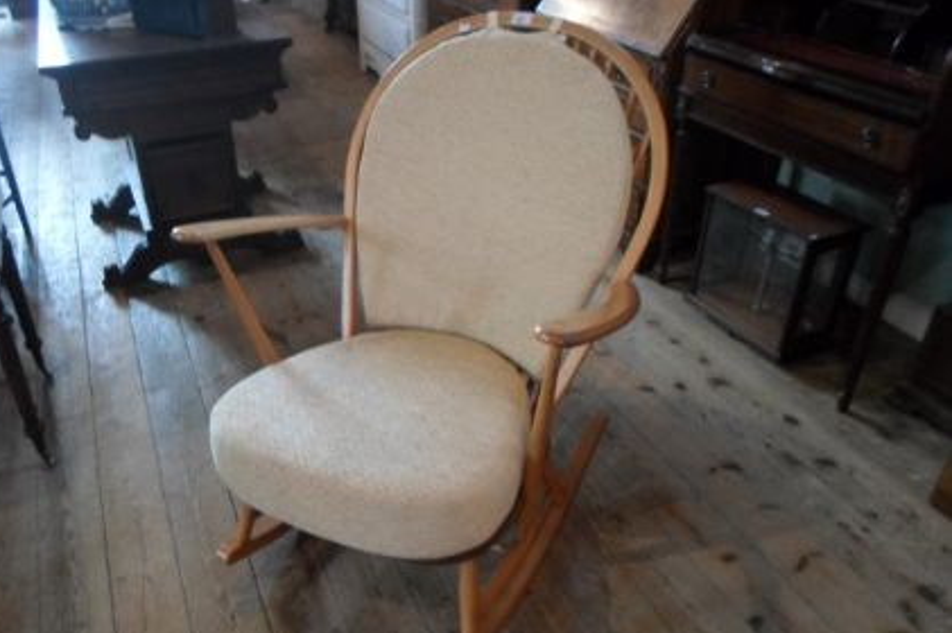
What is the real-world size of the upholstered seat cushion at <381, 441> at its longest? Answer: 0.48 metres.
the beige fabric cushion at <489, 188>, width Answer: 0.44 metres.
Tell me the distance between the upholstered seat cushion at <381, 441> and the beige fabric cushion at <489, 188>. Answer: 0.48 metres.
